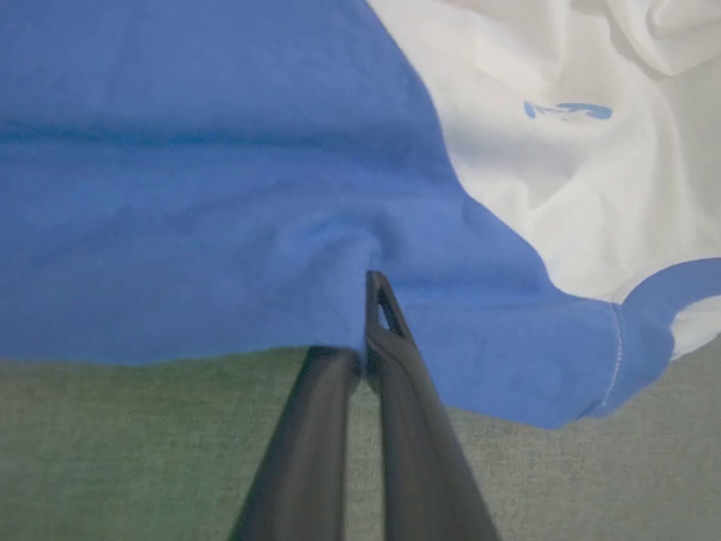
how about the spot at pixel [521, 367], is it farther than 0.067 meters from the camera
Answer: yes
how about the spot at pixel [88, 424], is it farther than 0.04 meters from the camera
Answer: yes
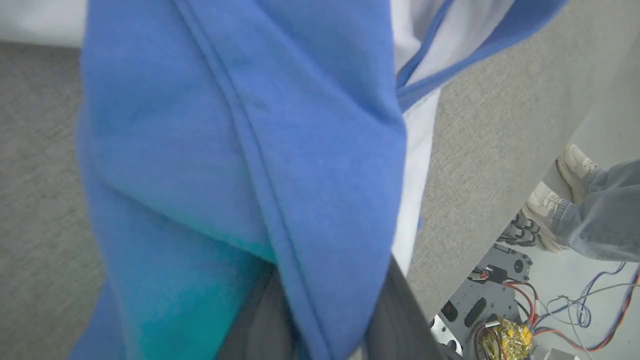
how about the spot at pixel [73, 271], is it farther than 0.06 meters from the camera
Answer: yes
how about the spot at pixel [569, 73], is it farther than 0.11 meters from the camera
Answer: yes
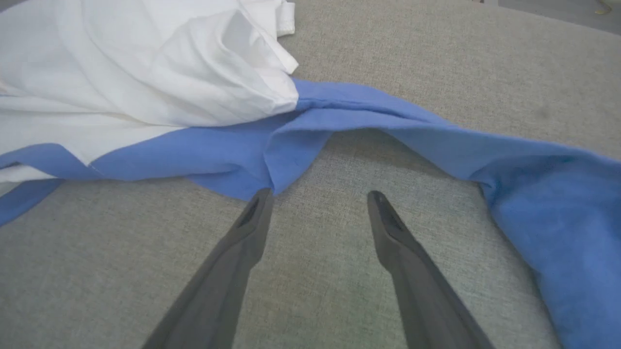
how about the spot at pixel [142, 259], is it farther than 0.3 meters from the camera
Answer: no
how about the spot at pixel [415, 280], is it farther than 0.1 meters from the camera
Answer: no
